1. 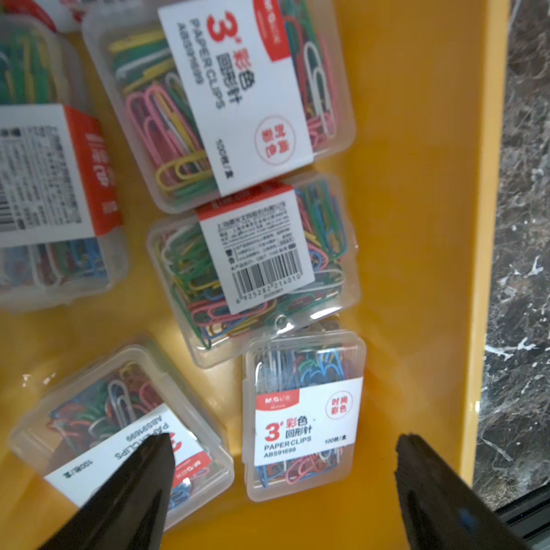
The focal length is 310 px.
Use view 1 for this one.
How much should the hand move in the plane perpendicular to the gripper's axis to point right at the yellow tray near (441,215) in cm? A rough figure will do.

4 right and 6 up

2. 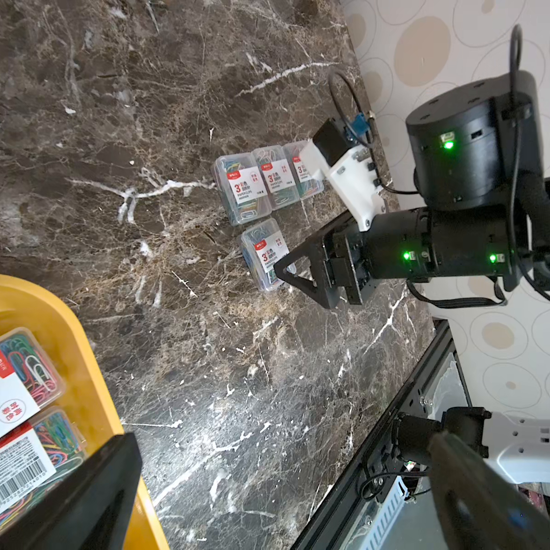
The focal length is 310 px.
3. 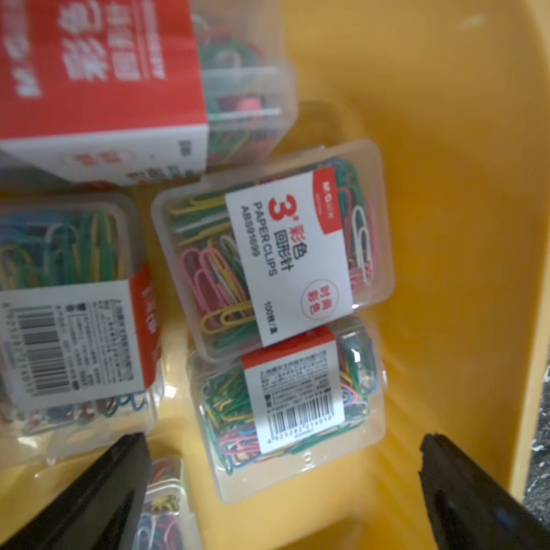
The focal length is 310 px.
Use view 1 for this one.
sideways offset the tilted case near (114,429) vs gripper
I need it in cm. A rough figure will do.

6 left

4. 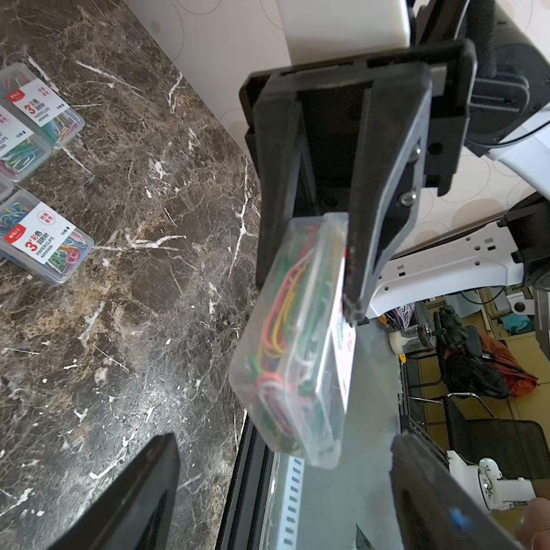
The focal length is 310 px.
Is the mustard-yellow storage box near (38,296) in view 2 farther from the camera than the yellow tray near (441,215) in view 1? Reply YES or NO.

YES

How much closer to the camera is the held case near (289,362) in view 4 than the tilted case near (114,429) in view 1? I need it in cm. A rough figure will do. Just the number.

3

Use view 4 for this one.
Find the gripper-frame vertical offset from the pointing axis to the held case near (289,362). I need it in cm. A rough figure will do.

3 up

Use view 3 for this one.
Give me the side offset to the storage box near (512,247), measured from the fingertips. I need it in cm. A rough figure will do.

5 right

